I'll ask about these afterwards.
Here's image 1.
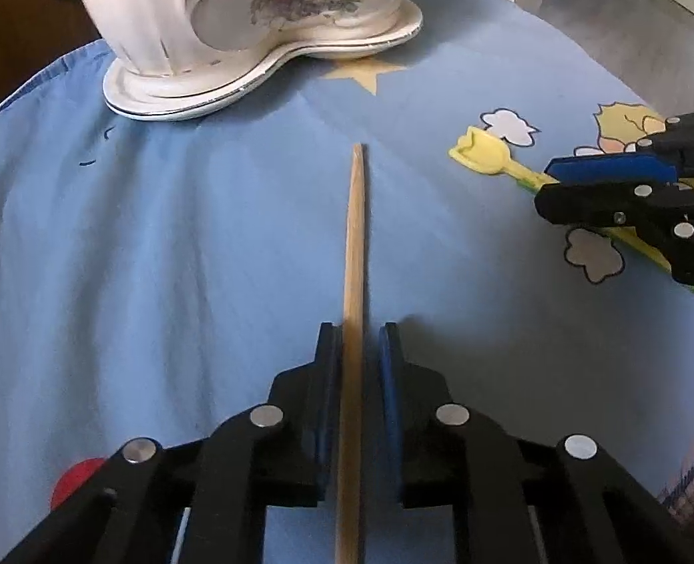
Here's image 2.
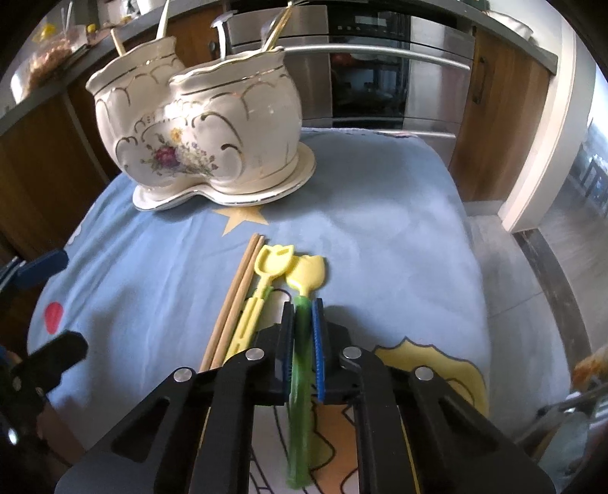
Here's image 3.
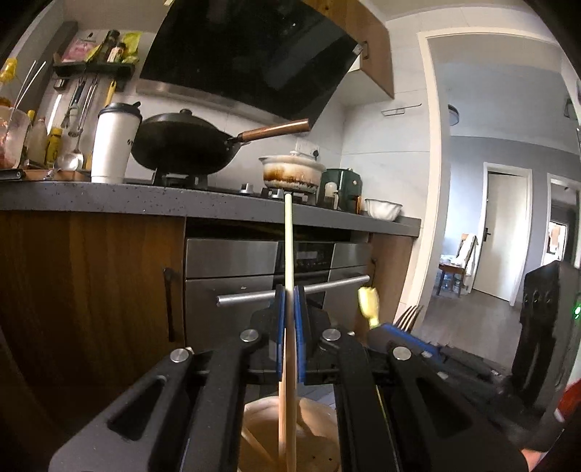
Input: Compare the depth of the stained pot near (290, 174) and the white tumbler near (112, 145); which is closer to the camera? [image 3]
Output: the white tumbler
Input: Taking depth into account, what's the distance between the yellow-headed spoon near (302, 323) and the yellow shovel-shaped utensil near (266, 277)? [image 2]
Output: around 3.8 centimeters
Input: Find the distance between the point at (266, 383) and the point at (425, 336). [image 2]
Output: around 9.1 centimeters
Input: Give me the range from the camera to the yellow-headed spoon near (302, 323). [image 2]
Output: around 11.7 centimeters
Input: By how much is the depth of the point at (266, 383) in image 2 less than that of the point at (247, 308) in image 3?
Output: 40.0 centimeters
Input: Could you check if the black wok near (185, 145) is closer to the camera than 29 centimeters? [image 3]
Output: no
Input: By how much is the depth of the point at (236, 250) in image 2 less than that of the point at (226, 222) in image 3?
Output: 29.9 centimeters
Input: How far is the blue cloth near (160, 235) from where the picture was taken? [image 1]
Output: around 14.5 centimeters
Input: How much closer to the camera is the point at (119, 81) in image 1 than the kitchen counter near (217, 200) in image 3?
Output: 19.1 centimeters
